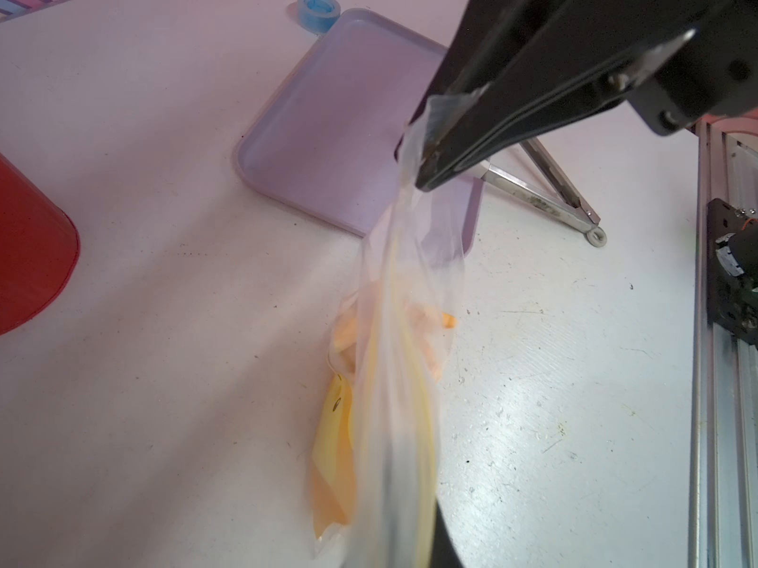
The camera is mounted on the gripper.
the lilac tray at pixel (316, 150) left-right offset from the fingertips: left by 79 millimetres
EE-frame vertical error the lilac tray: up by 53 millimetres
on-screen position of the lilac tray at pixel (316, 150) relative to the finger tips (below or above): above
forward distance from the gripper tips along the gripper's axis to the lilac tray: 268 millimetres
